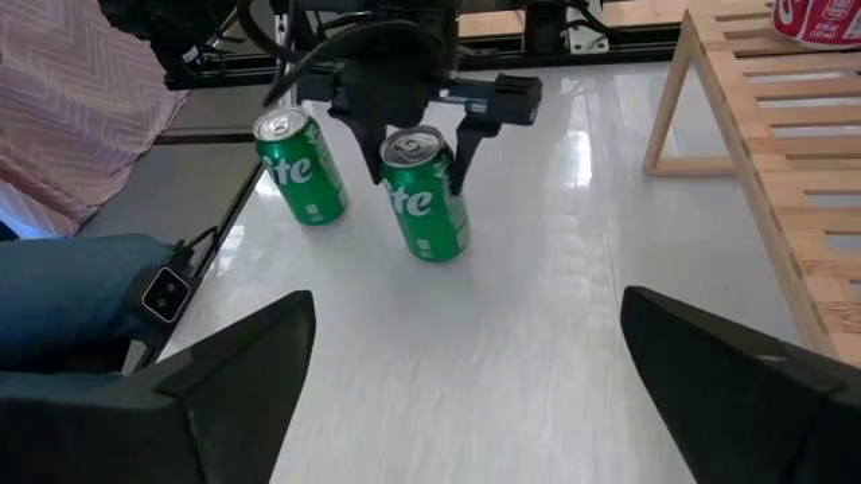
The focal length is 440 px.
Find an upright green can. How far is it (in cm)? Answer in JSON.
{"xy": [427, 191], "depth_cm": 36.2}
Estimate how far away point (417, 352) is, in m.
0.39
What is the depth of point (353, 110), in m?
0.31
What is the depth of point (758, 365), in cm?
6.8
